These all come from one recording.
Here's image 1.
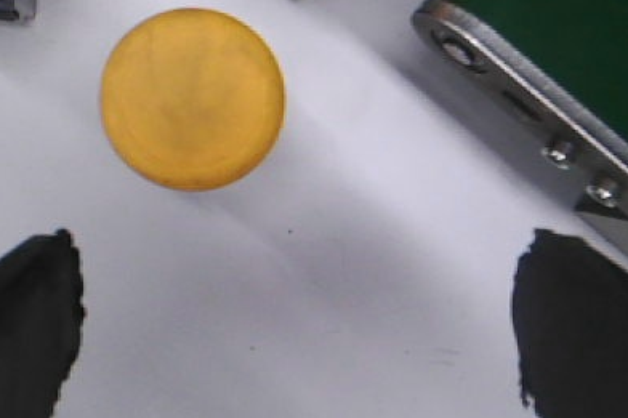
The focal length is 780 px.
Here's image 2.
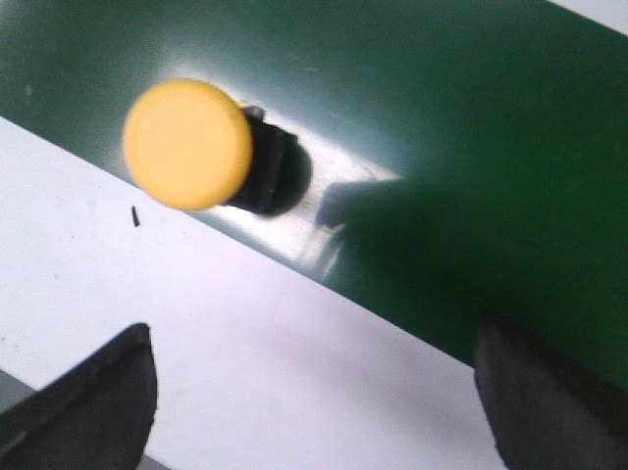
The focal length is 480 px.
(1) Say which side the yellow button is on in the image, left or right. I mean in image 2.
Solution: left
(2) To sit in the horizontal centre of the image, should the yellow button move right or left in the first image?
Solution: right
